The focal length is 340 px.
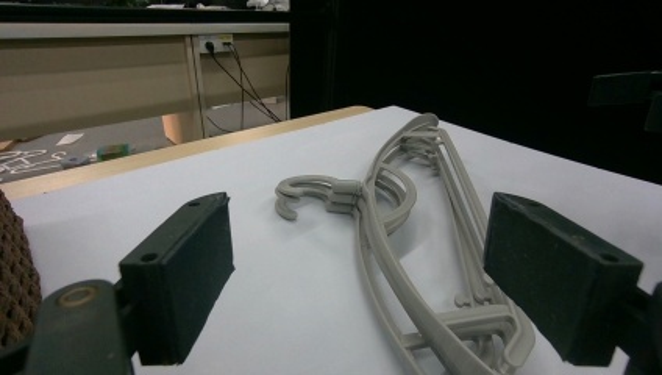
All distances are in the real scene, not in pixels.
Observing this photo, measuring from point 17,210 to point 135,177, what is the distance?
111 mm

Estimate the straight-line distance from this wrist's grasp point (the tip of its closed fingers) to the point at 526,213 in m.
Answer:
0.049

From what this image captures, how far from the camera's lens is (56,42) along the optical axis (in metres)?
1.339

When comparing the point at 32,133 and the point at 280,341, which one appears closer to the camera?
the point at 280,341

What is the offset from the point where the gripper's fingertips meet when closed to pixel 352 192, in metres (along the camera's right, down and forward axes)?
(0.012, -0.002, 0.235)

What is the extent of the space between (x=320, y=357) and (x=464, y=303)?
0.397 ft

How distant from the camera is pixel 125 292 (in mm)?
66

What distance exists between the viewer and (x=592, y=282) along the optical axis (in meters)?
0.067

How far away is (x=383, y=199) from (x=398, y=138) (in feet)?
0.435

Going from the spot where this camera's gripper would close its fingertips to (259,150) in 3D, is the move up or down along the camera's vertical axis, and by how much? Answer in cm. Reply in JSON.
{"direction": "up", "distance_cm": 6.2}

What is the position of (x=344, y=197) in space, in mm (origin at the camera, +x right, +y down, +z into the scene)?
(14, 10, 351)

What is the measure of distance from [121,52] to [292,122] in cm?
126.4

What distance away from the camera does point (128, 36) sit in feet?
4.786

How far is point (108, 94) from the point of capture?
60.24 inches

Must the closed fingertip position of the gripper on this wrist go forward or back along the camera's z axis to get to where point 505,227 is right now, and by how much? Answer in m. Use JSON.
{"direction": "back", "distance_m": 0.020}

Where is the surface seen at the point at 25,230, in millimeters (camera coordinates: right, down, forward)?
(-284, 39, 312)

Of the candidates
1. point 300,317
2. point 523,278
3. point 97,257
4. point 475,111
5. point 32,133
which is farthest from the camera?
point 32,133

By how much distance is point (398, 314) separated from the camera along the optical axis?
0.257 metres

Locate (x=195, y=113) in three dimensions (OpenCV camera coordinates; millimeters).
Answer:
(-701, -388, 1753)

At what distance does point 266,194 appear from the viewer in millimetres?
392

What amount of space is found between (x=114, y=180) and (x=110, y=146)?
6.124 feet

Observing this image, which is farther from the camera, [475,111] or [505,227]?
[475,111]

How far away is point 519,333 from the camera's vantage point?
0.206m

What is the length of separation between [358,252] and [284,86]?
1748mm

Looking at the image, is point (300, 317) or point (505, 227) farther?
point (300, 317)

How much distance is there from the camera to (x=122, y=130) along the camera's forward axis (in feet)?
6.611

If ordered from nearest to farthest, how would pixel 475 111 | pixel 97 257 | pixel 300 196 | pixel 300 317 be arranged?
pixel 300 317 → pixel 97 257 → pixel 300 196 → pixel 475 111
